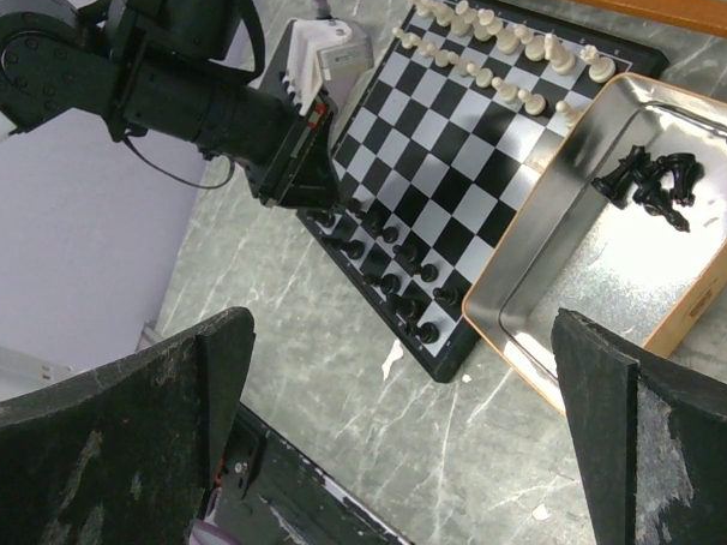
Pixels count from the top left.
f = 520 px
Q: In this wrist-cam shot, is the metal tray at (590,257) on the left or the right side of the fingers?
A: That's right.
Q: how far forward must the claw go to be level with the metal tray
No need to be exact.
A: 15 cm.
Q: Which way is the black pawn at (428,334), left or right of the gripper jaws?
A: From what I can see, right.
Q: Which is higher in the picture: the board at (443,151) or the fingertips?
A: The board at (443,151) is higher in the picture.
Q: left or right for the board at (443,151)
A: From what I can see, right.
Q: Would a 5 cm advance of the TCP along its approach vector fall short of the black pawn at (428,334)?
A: yes
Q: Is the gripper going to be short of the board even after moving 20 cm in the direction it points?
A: yes
